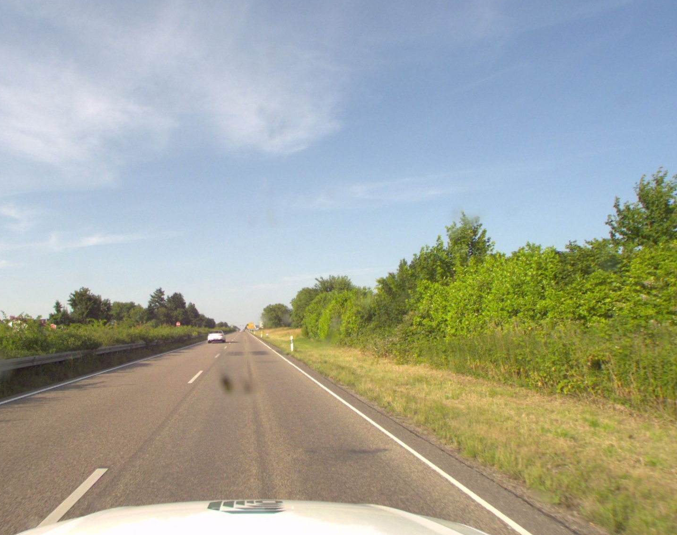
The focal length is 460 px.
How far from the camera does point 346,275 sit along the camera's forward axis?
5433 cm

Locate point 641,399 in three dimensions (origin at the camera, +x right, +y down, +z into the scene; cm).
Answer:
(526, 240, 936)

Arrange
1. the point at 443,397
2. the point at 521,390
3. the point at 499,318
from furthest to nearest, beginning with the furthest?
the point at 499,318 → the point at 521,390 → the point at 443,397

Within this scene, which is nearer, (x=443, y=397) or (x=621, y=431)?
(x=621, y=431)

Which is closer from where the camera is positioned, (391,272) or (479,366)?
(479,366)

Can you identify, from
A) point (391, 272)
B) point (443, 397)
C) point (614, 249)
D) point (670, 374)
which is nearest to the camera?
point (670, 374)

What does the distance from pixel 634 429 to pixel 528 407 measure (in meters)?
2.01

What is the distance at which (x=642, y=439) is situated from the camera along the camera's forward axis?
23.5 ft

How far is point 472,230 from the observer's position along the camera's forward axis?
918 inches

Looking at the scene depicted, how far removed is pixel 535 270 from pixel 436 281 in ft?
20.2

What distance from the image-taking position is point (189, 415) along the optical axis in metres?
7.63

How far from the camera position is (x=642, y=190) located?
62.2 feet

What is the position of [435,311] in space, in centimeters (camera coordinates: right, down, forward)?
(410, 202, 2195)

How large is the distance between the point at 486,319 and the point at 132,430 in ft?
52.1

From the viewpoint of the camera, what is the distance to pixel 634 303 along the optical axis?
46.4ft

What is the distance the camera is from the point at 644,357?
9.55 metres

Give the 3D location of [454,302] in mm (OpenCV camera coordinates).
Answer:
(4617, 1575, 20737)

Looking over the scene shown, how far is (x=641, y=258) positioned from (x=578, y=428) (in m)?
10.4

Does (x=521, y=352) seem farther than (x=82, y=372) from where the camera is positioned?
No

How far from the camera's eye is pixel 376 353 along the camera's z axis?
2086 centimetres

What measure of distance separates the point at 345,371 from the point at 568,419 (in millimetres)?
8682

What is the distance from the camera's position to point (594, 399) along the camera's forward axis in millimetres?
10348

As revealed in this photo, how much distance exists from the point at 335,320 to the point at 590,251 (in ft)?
68.0
